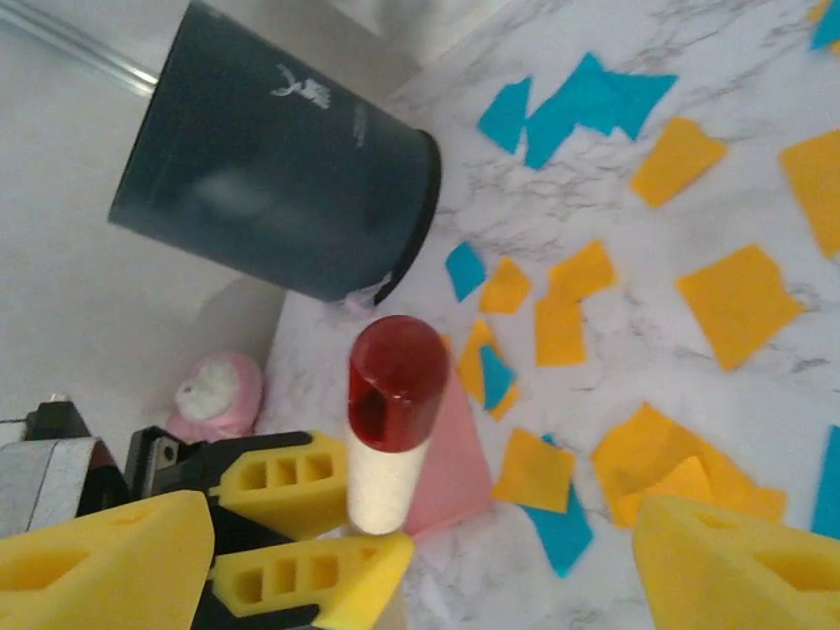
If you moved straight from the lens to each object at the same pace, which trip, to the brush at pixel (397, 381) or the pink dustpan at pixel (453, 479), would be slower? the pink dustpan
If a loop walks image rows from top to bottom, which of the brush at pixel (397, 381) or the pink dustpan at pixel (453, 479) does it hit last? the pink dustpan
